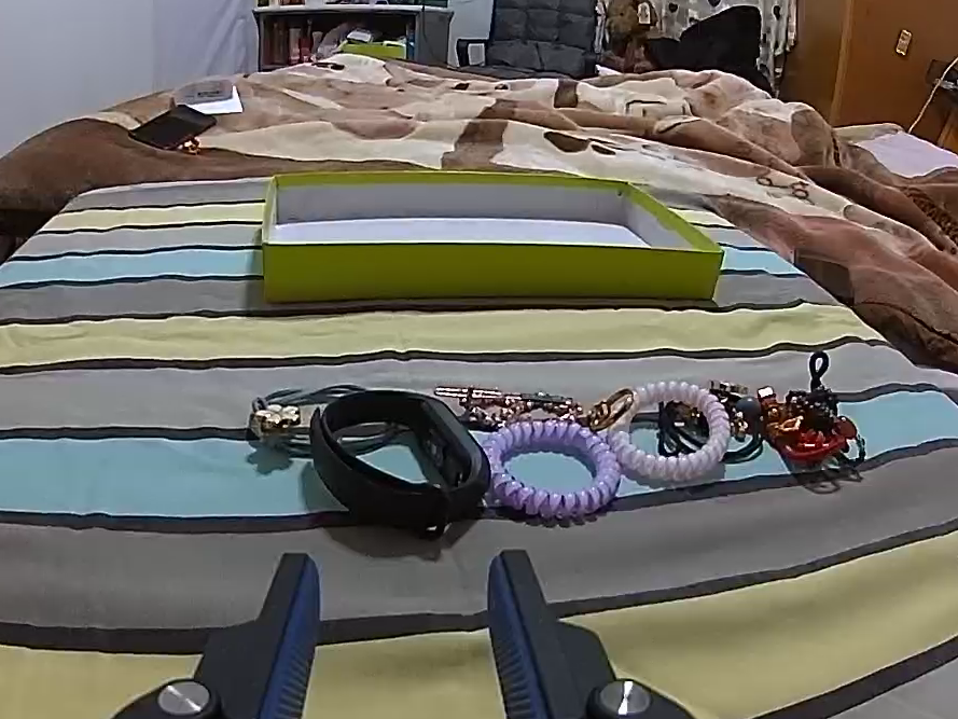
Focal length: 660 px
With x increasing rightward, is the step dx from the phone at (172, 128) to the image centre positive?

yes

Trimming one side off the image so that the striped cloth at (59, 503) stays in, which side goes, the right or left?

right

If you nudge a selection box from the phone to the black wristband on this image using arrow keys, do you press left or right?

right

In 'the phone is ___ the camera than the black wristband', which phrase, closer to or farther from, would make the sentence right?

farther from

